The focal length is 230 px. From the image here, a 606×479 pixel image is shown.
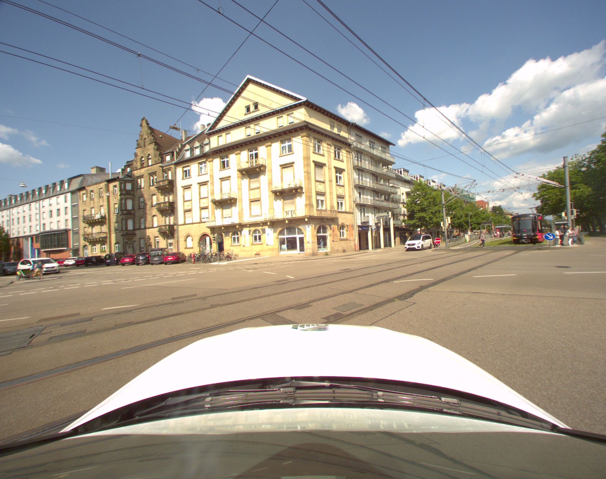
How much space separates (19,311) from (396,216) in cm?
5244

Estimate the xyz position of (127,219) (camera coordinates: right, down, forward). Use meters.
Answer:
(-32.05, -3.38, 40.44)

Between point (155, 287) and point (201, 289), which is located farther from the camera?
point (155, 287)

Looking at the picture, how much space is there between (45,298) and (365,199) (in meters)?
33.2

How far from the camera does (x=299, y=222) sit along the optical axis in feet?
90.7

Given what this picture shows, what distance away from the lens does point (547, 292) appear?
17.9 feet

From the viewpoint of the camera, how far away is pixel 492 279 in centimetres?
740

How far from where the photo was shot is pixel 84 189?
47.2 meters

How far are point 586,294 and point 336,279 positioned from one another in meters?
6.53

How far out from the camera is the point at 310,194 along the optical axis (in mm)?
27287

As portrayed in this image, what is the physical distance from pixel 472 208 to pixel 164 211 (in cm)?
8957

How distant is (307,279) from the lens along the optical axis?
927 centimetres

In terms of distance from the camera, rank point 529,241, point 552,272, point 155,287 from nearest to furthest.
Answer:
point 552,272 < point 155,287 < point 529,241

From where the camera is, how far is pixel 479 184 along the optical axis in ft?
83.3

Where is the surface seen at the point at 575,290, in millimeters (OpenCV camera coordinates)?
(6654, 1275, 5625)

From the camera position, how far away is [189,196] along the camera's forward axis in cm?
3544

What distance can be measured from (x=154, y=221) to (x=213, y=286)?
37.6m

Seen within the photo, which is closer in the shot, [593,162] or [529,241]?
[529,241]

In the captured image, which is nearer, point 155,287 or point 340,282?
point 340,282

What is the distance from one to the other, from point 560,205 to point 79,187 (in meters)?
116

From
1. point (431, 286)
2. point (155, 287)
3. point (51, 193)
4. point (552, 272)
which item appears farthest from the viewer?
point (51, 193)

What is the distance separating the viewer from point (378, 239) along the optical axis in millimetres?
44665

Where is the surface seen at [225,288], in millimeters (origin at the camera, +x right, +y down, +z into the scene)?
(-2974, 1825, 8240)
